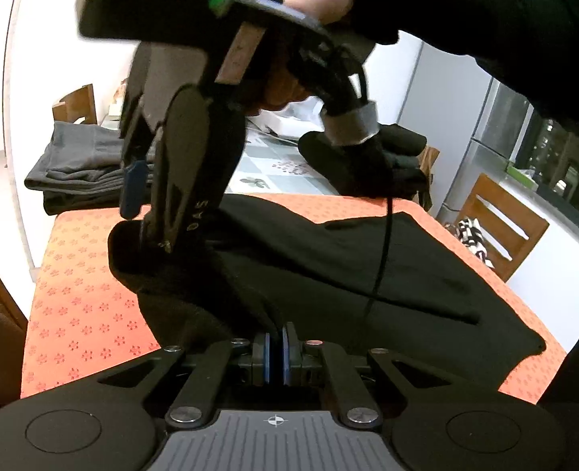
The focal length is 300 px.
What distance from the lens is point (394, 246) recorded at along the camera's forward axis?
1.654 feet

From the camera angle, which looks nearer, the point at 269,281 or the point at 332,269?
the point at 269,281

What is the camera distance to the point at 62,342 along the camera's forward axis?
20.2 centimetres

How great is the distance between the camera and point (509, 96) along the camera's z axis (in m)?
1.114

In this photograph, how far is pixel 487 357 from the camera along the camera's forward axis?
320 millimetres

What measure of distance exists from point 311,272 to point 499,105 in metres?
1.446

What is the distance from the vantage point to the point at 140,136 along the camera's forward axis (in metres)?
0.174

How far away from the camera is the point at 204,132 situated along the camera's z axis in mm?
109

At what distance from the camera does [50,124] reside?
2.612ft

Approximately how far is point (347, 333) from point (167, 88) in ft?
0.914

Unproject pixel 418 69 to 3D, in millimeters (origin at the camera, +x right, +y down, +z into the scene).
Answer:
(727, -942, 1399)

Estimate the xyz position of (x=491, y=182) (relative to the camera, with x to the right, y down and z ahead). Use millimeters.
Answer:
(896, -249, 1105)

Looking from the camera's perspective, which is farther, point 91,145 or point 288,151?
point 288,151

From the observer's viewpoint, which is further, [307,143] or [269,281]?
[307,143]

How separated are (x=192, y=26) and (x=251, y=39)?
0.023m

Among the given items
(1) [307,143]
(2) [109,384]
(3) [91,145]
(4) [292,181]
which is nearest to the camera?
(2) [109,384]

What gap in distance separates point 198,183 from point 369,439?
0.362 ft

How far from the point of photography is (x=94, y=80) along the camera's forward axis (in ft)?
2.632

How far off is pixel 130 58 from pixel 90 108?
23.6 cm

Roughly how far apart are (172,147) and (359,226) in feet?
1.436

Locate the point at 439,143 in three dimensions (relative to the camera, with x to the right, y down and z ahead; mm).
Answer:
(779, -486, 1375)

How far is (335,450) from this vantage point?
0.046 m

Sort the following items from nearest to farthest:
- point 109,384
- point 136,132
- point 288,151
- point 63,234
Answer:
1. point 109,384
2. point 136,132
3. point 63,234
4. point 288,151
